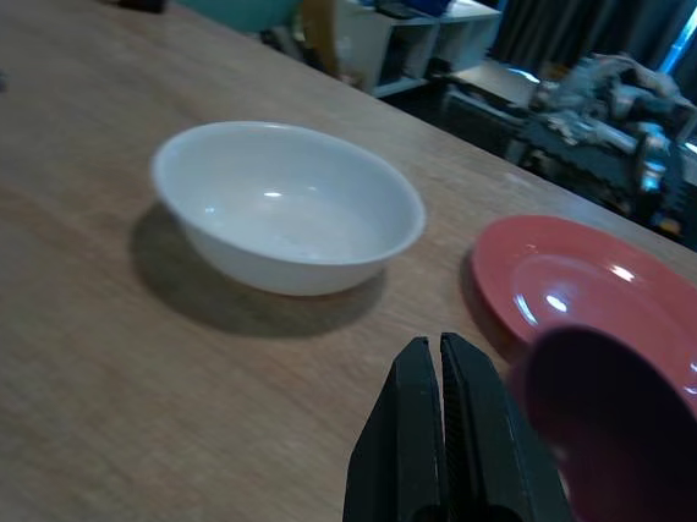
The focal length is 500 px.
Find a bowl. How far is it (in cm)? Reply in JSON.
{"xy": [292, 210], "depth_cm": 33.6}
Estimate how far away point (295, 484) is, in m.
0.202
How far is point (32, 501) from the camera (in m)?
0.171
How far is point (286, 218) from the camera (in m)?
0.330
